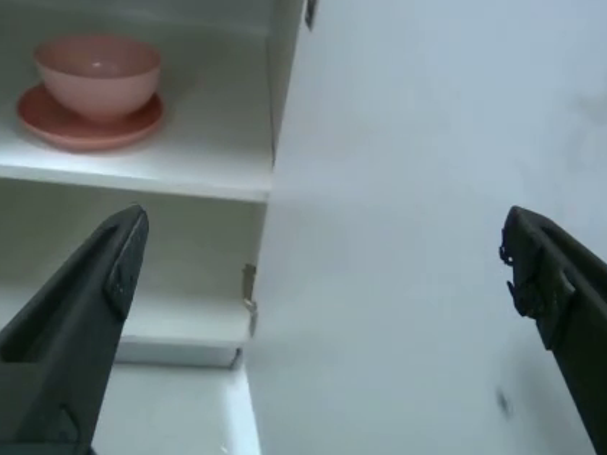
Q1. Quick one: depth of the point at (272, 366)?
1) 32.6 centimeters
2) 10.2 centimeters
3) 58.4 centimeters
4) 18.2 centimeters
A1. 3

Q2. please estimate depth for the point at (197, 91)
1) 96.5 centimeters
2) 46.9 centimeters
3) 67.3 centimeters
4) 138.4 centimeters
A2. 3

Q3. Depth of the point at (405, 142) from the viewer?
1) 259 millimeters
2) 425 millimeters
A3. 1

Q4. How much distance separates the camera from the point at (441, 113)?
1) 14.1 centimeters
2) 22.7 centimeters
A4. 2

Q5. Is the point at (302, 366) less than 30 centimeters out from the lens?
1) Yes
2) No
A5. 2

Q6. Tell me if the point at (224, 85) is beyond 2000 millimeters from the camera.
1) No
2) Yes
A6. 1

